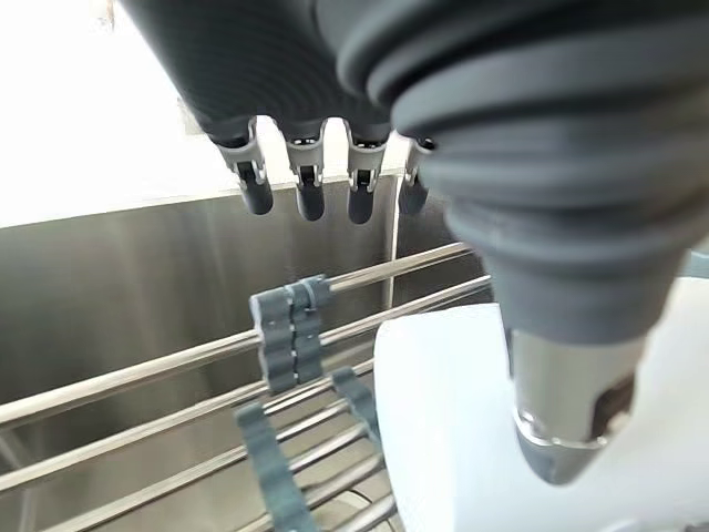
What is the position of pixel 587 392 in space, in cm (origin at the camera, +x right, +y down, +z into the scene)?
(4.2, 2.0, 6.4)

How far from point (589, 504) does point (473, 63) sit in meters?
0.092

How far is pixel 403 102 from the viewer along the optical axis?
2.36 inches

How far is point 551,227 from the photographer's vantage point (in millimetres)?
51

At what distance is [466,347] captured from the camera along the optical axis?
0.299 feet

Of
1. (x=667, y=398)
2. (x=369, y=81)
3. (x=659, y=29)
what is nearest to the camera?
(x=659, y=29)

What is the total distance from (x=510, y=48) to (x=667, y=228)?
3.2 centimetres

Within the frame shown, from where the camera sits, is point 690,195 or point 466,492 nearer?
point 690,195

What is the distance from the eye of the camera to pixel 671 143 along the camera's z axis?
0.138 feet

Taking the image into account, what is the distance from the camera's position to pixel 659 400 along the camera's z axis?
0.279 ft

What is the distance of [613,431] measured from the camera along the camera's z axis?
7.0 centimetres

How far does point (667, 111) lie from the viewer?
4.0 cm

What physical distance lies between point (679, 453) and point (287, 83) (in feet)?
0.406

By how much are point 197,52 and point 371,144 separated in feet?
0.257

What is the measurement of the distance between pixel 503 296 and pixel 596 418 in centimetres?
3.1

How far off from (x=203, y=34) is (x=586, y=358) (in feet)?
0.296

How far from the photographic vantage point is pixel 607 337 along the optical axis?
57 millimetres

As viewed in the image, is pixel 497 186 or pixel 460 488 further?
pixel 460 488

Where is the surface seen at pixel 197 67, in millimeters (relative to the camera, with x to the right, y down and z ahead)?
(-33, -45, 71)

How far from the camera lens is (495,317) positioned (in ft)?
0.306

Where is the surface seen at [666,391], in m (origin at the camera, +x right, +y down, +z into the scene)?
(0.076, 0.026, 0.086)

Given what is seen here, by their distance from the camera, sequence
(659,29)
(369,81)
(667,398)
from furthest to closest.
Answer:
(667,398), (369,81), (659,29)
